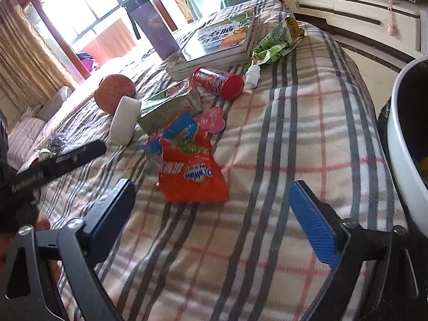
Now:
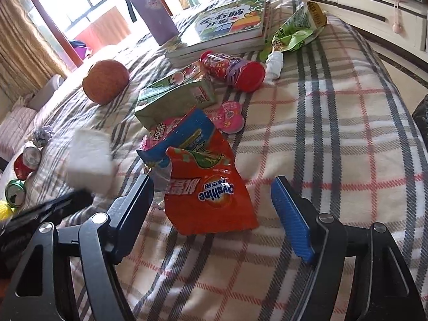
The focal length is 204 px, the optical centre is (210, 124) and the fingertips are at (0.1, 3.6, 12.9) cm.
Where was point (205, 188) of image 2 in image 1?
[189, 170]
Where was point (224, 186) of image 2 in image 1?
[204, 169]
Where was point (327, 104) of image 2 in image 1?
[290, 106]
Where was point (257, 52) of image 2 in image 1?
[242, 65]
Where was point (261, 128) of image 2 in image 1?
[237, 128]
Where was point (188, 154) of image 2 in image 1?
[175, 143]
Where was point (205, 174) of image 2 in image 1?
[189, 159]
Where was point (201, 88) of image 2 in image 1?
[189, 100]
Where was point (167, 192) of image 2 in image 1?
[160, 171]
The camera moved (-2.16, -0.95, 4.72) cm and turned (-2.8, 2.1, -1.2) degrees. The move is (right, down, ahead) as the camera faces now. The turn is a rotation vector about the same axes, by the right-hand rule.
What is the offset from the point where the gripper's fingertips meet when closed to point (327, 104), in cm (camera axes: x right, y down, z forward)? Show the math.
In image 1: (290, 106)
Lens distortion: too large to triangulate
Estimated depth: about 14.3 cm
Right of the camera: about 9.3 cm
Down from the camera: about -1.6 cm
Offset = (right, down, depth) - fingertips = (9.3, -1.6, 14.3) - (0.1, 3.6, 12.9) = (9.2, -5.2, 1.4) cm
Between the fingers? no
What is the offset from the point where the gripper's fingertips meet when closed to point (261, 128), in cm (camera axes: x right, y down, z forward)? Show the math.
In image 1: (237, 128)
Lens distortion: small
Without the rotation = (237, 128) rotated by (2.8, -2.1, 1.2) degrees = (229, 119)
Disparity in x = 229 - 261 = -32 px
Pixels from centre = 229 - 210 = 19 px
Depth = (focal length * move right - pixels from centre * move ahead) / disparity = (204 * (-2.16) - 19 * 4.72) / (-32) = (-440.64 - 89.68) / (-32) = -530.32 / (-32) = 16.6 cm
Right of the camera = (x - centre x) * depth / focal length = (261 - 210) * 16.6 / 204 = 4.2 cm
Down from the camera = (y - centre y) * depth / focal length = (128 - 124) * 16.6 / 204 = 0.3 cm
Offset = (right, down, depth) - fingertips = (4.2, 0.3, 16.6) - (0.1, 3.6, 12.9) = (4.1, -3.3, 3.7) cm
Between the fingers? no
